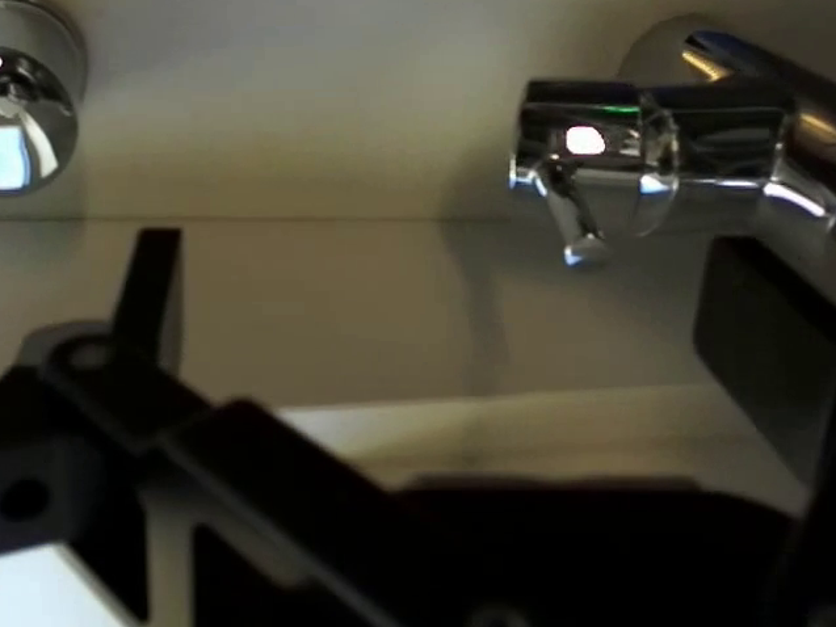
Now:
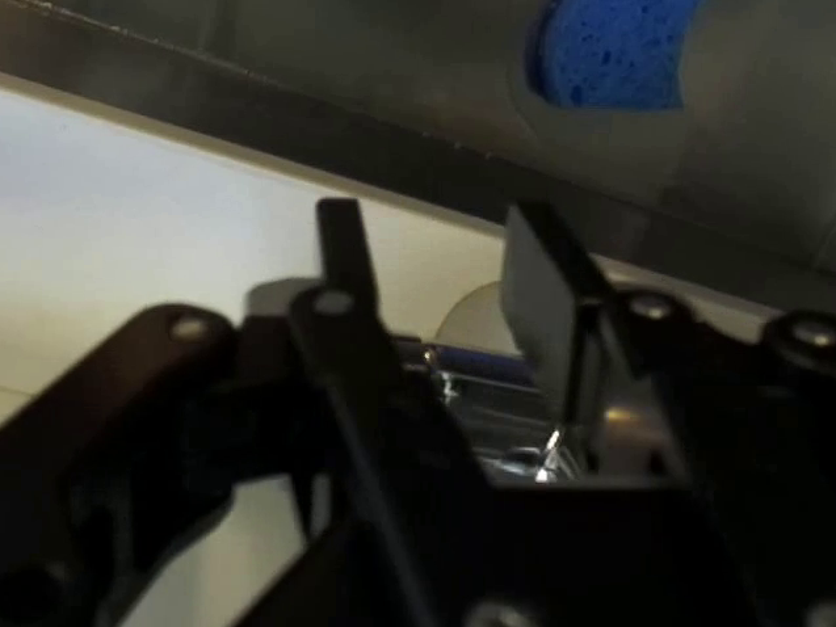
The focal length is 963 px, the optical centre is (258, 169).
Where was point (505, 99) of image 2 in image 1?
out of view
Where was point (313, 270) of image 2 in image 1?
[497, 47]
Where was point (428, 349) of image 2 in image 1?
[639, 93]
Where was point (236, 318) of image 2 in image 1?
[435, 106]
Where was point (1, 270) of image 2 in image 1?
[223, 111]
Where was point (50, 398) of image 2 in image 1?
on the gripper
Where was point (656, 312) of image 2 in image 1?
on the gripper
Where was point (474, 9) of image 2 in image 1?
out of view
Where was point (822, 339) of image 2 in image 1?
on the gripper
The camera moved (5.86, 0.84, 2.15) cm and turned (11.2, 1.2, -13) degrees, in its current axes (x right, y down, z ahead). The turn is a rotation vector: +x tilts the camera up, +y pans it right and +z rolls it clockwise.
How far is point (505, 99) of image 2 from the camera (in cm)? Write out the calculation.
Same point in image 1: out of view, so can't triangulate
Depth ≈ 49.8 cm
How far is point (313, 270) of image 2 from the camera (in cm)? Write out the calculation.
Same point in image 1: (497, 47)
Lens distortion: small
Without the rotation = (497, 47) rotated by (-11.2, -1.2, 13) degrees = (476, 289)
Disparity in x = 476 − 313 = 163 px
Pixels from centre = 476 − 258 = 218 px
Depth = (focal length × move right − pixels from centre × move ahead) / disparity = (963 × 5.86 − 218 × 2.15) / 163 = (5643.18 − 468.7) / 163 = 5174.48 / 163 = 31.7 cm
